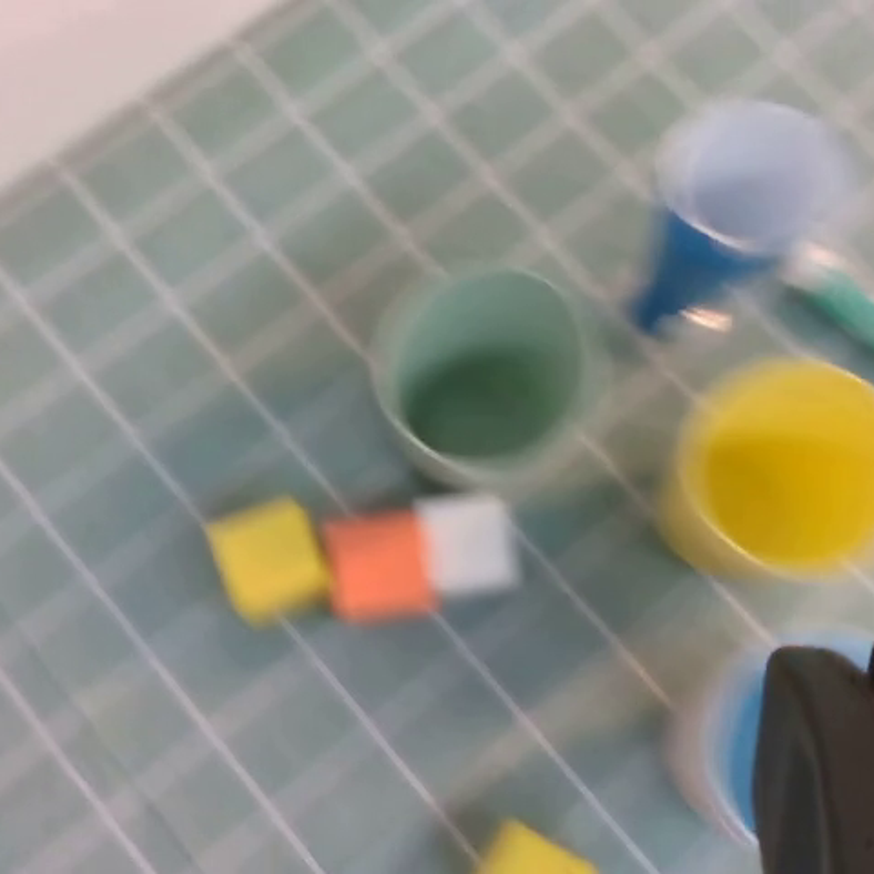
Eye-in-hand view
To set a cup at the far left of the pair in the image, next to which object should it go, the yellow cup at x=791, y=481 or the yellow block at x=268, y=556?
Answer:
the yellow block
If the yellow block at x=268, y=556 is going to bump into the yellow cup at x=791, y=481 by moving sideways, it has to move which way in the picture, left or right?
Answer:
right
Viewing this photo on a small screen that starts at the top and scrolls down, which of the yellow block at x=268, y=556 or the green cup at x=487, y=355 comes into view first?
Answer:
the green cup
